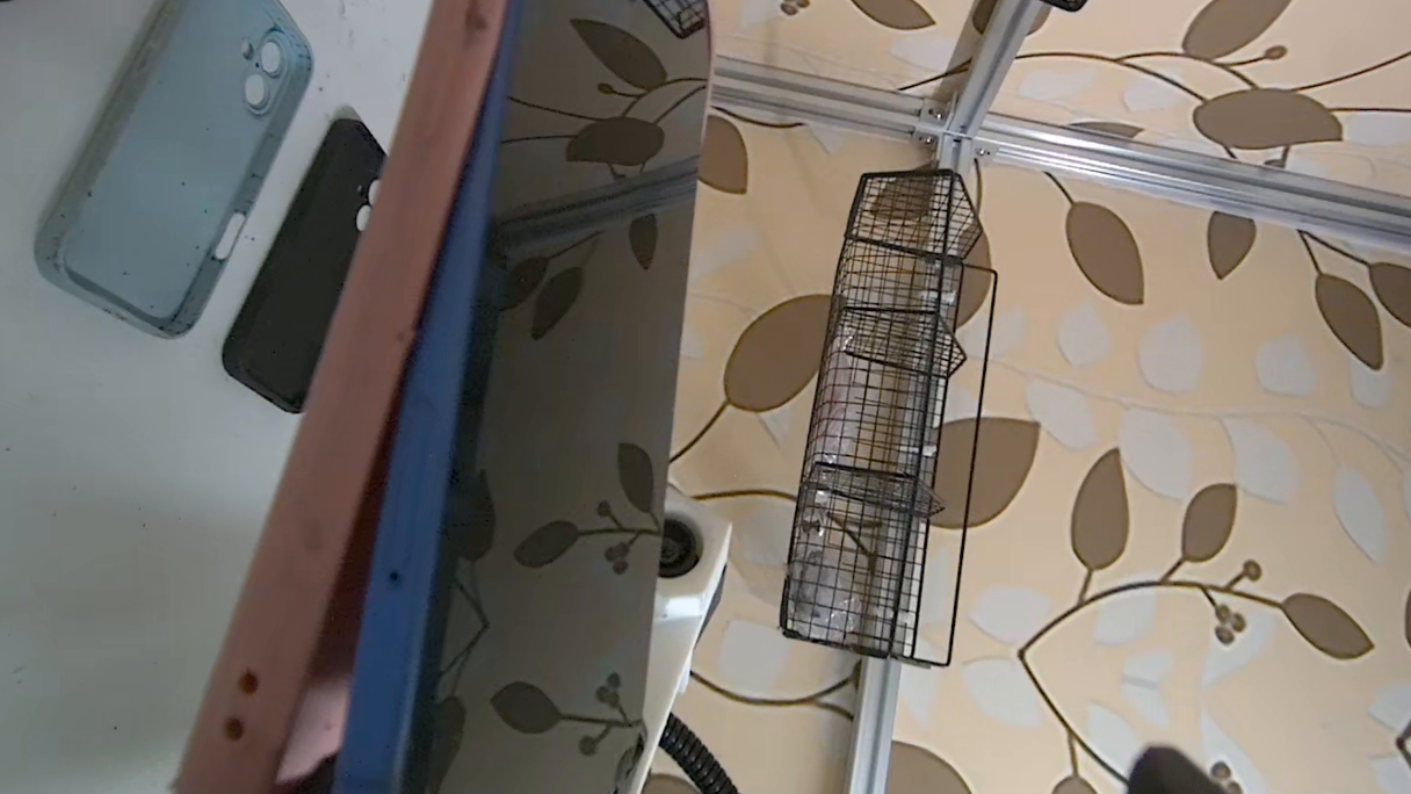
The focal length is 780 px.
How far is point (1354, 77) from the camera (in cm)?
66.9
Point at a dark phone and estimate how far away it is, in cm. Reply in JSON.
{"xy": [280, 329], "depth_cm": 41.2}
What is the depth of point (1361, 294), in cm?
80.7
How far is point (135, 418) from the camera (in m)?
0.337
